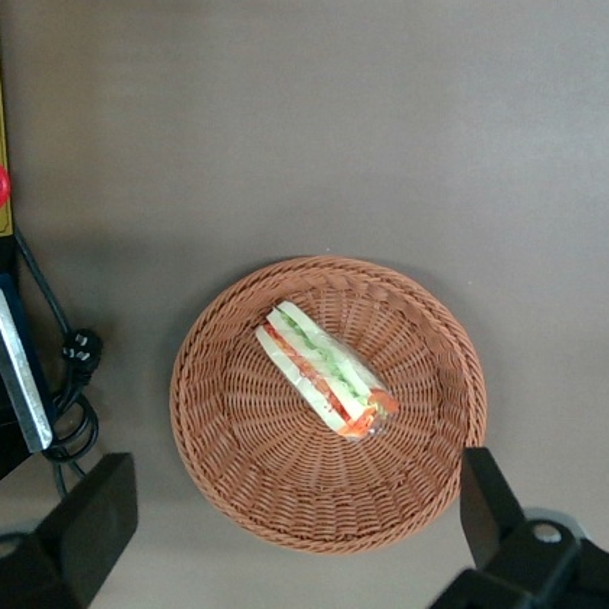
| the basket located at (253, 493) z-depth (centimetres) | 56 |
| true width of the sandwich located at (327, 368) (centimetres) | 6 |
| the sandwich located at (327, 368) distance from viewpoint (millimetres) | 473 |
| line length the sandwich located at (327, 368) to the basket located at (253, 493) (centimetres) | 19 |
